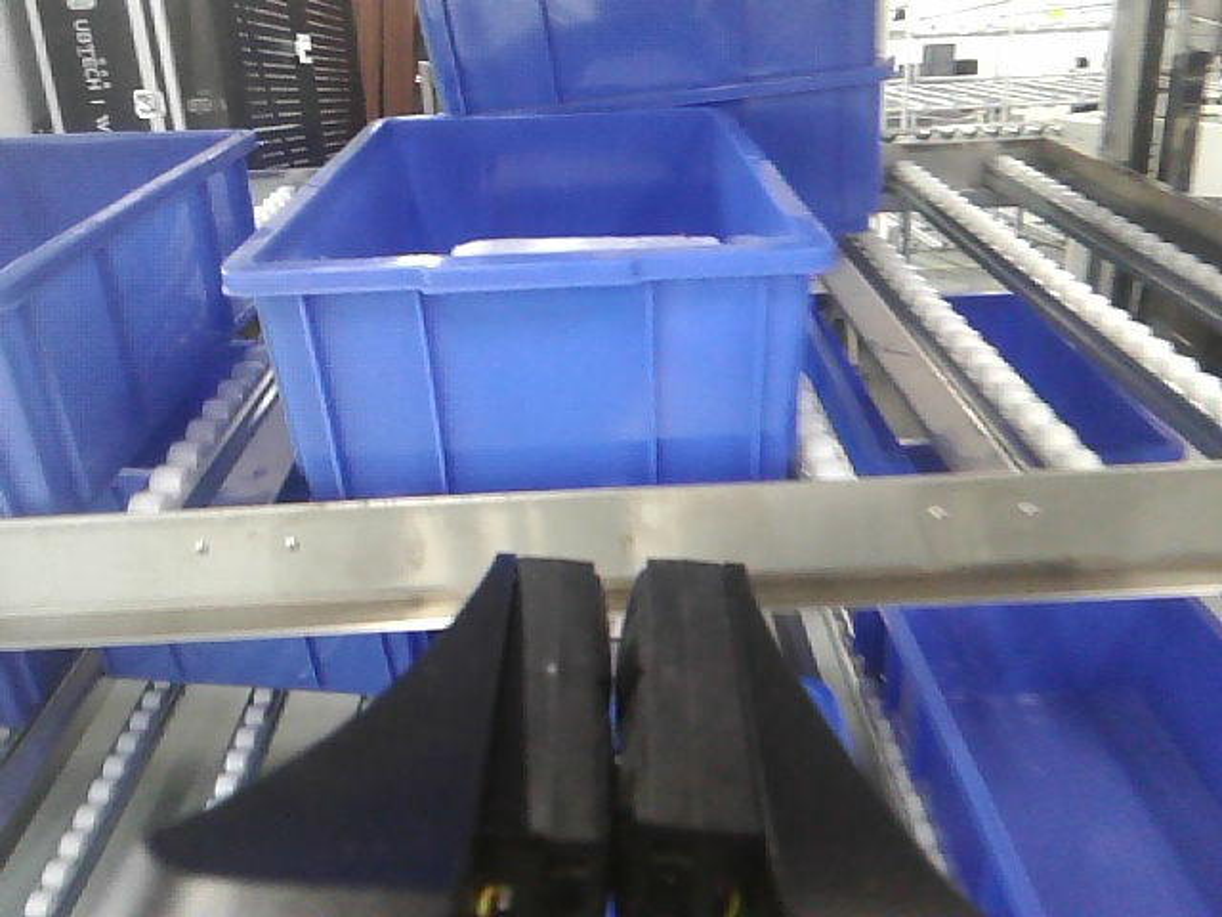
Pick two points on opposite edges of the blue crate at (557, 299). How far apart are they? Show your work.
True size: about 31.4 cm
Opposite edges: (260, 313), (807, 288)
Size in pixels = sqrt((807 - 260)^2 + (313 - 288)^2) = 548 px
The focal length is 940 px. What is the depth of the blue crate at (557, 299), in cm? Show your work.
Distance from the camera = focal length * true size / size in pixels = 940 * 31.4 / 548 = 53.9 cm
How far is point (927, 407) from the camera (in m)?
0.646
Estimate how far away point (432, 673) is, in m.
0.092
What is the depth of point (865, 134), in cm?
93.9
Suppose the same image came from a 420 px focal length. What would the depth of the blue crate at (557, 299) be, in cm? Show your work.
Distance from the camera = focal length * true size / size in pixels = 420 * 31.4 / 548 = 24.1 cm
